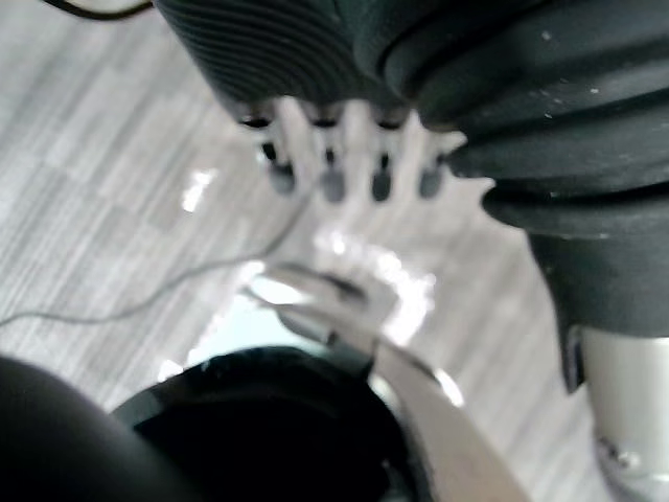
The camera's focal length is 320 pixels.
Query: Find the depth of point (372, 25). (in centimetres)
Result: 6 cm.
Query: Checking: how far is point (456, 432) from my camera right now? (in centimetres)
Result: It's about 13 cm away.
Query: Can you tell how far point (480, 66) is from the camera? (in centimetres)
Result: Estimated at 6 cm.
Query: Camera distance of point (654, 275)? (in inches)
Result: Somewhere near 3 in.
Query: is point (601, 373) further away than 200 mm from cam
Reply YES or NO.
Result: NO
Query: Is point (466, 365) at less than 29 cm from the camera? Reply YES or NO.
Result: NO
